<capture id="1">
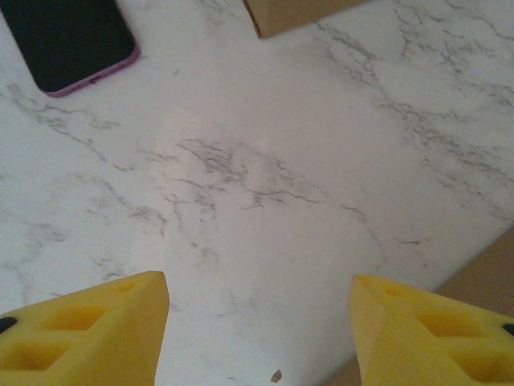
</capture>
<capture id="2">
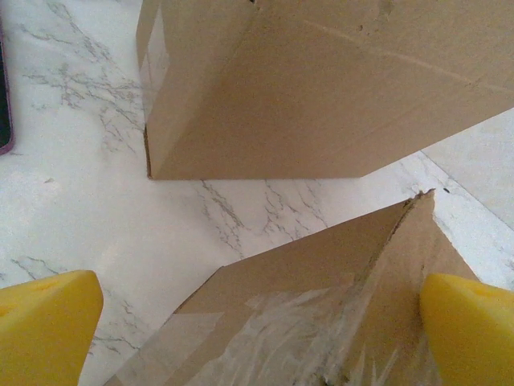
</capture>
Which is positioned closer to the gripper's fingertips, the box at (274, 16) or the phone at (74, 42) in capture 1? the box
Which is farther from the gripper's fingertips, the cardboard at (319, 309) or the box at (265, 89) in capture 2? the box
